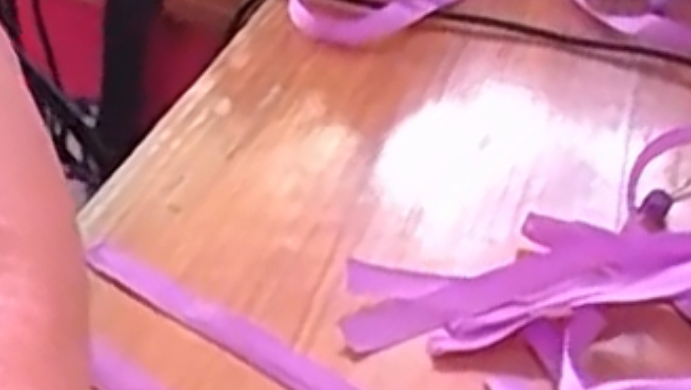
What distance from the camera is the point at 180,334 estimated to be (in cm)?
30.8

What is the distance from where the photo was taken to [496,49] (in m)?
0.453

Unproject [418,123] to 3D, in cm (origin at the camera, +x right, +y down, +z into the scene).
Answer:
(2.4, -2.4, 41.6)

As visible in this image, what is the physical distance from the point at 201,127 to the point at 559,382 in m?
0.153

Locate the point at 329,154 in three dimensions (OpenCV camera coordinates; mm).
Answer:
(-5, -12, 391)

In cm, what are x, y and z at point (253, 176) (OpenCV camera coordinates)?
(-2.7, -0.6, 37.5)

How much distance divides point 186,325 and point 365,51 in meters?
0.162

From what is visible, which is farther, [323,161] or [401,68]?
[401,68]

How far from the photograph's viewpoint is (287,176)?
37.6cm

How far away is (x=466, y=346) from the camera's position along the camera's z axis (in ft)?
1.013

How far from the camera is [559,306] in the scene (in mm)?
319

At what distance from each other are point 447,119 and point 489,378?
0.139m

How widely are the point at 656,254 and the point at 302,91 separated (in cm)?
13.6

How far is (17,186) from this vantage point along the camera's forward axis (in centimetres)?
26.0

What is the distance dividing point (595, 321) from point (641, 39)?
0.582ft

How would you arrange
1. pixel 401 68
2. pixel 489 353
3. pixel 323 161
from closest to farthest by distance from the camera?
pixel 489 353, pixel 323 161, pixel 401 68

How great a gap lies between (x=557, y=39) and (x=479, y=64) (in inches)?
1.58

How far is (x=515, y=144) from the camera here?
1.340 ft

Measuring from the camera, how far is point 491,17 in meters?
0.473

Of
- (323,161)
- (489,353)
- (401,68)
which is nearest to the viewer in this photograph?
(489,353)

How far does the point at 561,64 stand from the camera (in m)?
0.449

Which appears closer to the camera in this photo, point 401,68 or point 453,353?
point 453,353
